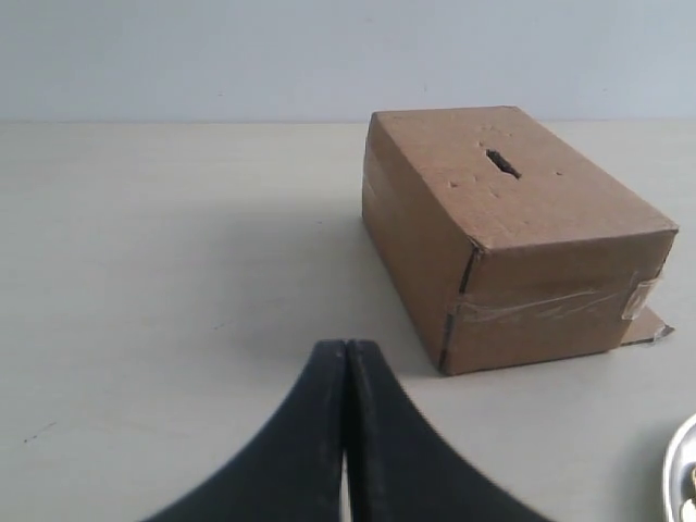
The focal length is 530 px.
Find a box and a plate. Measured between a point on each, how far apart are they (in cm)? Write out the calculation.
Box: pixel (510, 233), depth ≈ 29.4 cm
Plate: pixel (681, 479), depth ≈ 28.7 cm
Gap across the image ≈ 15.8 cm
Depth gap = 29.4 - 28.7 = 0.7 cm
Total distance = √(gap across the image² + depth gap²) = √(15.8² + 0.7²) = 15.8 cm
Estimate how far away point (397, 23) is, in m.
0.627
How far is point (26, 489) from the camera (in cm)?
26.7
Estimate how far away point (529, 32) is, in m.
0.661
